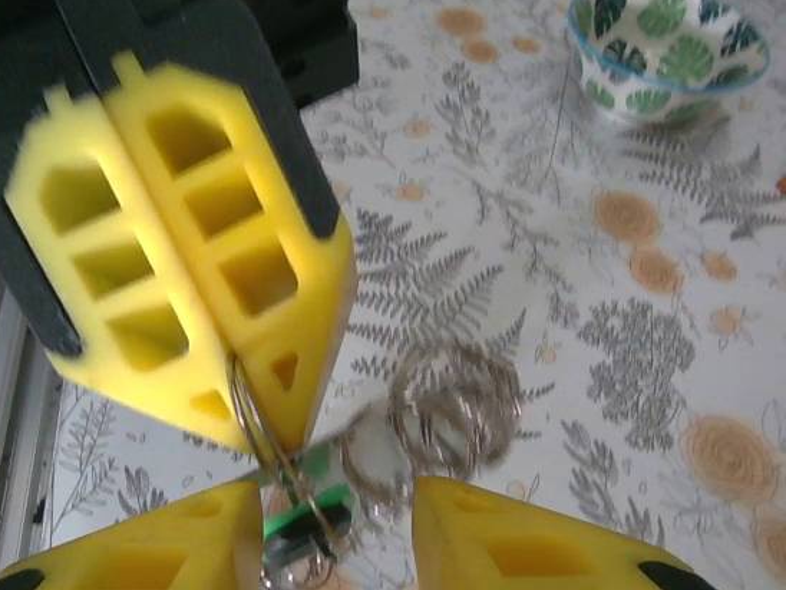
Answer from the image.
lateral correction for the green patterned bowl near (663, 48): Right
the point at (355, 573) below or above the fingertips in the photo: Below
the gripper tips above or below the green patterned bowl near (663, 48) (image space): Below
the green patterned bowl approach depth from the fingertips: 14.3 inches
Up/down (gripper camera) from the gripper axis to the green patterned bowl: Up
